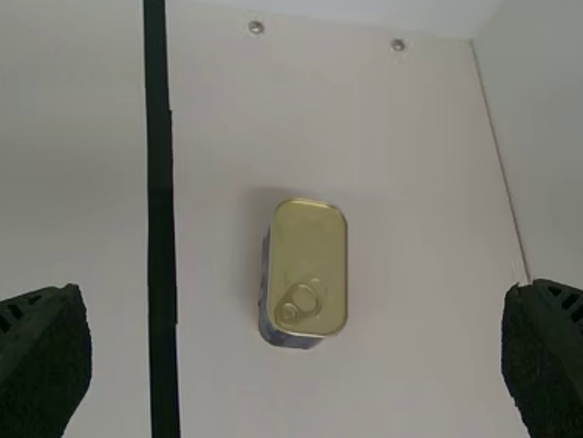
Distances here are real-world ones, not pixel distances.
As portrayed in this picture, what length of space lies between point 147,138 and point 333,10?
0.724 ft

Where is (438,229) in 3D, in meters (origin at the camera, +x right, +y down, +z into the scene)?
(0.127, 0.010, 0.519)

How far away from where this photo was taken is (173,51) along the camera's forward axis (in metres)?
0.530

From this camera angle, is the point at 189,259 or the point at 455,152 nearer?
the point at 189,259

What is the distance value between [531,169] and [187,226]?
30.1cm

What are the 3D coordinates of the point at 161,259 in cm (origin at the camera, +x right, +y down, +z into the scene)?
(-9.3, 3.0, 44.8)

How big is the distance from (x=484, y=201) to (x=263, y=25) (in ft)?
0.843

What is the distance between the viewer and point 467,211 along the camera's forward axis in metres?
0.536

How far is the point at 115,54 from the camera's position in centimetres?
51.5

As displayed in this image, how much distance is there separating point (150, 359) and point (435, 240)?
0.252m

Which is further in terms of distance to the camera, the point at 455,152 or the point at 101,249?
the point at 455,152

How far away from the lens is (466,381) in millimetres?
464

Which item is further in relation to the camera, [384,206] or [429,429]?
[384,206]

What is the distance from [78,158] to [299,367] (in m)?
0.225

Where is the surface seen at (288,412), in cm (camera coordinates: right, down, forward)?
(-0.2, 13.6, 42.1)

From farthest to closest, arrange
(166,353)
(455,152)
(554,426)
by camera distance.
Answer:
(455,152) > (166,353) > (554,426)

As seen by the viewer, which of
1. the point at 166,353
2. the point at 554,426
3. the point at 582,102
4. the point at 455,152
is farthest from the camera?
the point at 455,152

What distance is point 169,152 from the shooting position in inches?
19.21

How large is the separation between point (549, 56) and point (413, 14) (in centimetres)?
14.3

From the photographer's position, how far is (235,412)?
0.413m

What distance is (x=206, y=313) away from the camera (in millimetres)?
438

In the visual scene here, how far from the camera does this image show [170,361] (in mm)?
418

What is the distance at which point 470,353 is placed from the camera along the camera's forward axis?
0.476m
